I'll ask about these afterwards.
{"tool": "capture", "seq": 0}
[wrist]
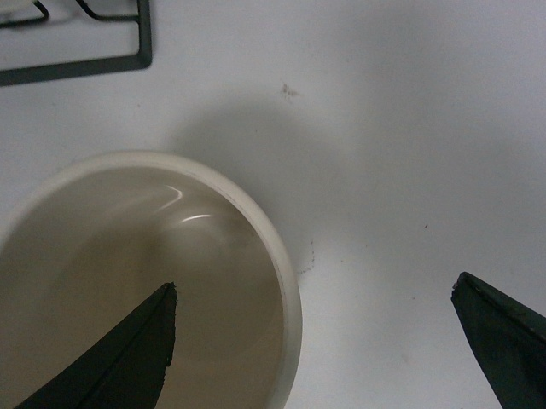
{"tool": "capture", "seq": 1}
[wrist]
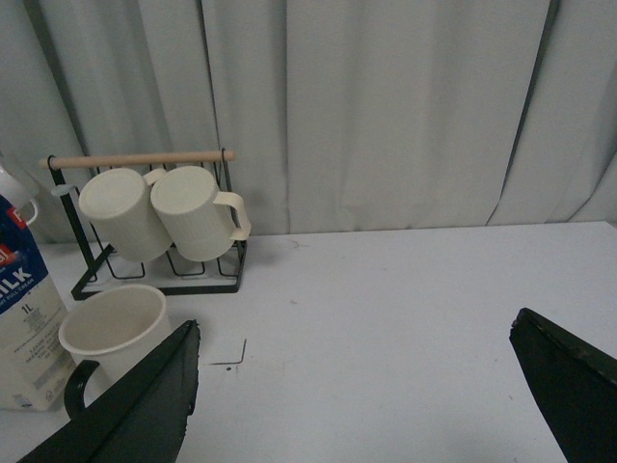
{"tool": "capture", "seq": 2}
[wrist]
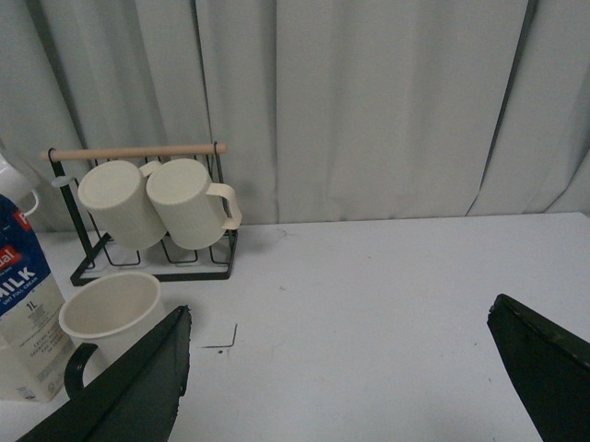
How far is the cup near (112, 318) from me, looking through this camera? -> 409 mm
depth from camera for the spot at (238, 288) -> 507 mm
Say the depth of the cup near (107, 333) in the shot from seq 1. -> 399 mm
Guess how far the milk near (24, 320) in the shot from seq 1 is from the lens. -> 322 mm
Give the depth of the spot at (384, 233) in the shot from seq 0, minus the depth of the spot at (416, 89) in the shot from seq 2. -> -337 mm
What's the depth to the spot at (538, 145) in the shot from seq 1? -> 553 mm
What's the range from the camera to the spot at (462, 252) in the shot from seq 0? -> 169 mm
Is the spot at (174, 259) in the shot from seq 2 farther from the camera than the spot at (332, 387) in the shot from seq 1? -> yes
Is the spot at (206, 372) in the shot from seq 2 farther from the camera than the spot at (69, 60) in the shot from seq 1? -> no
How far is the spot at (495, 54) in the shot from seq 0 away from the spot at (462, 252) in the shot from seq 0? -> 108 mm
